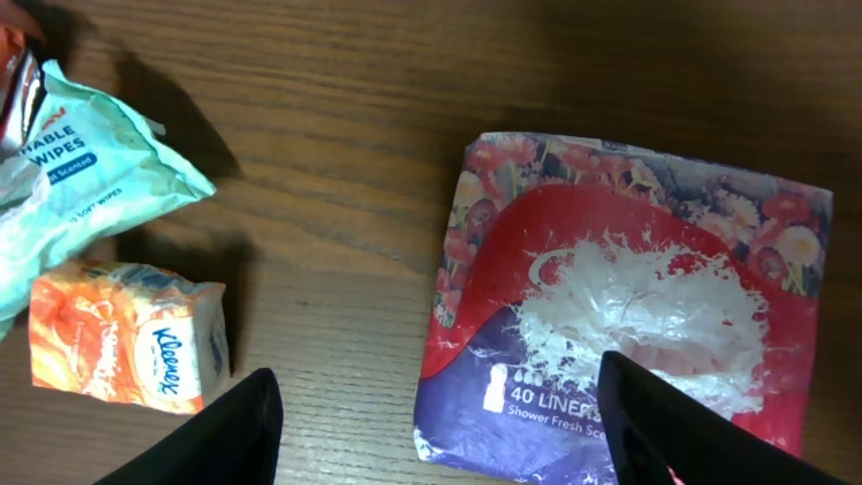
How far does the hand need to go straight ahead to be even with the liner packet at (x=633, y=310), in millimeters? 47 mm
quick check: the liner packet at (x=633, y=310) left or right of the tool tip right
